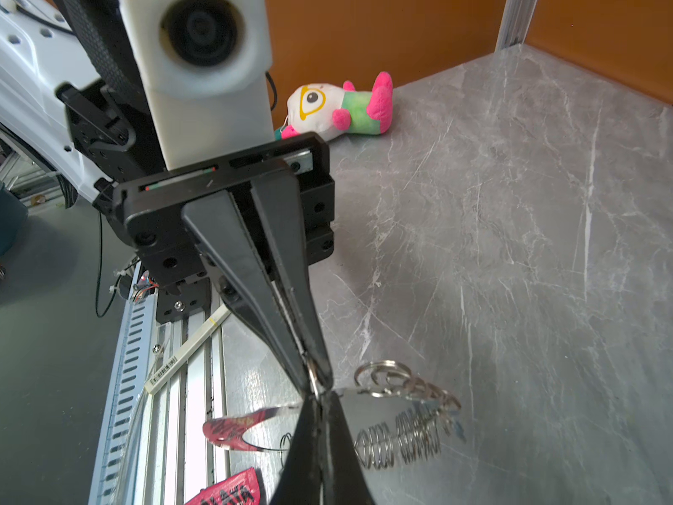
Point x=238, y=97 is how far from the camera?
11.0 centimeters
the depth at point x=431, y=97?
56.2 centimeters
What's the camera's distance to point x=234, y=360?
31.5 centimeters
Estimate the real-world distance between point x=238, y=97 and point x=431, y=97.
55.3 centimeters
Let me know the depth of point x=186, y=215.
10.7 centimeters
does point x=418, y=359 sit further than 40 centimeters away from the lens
no
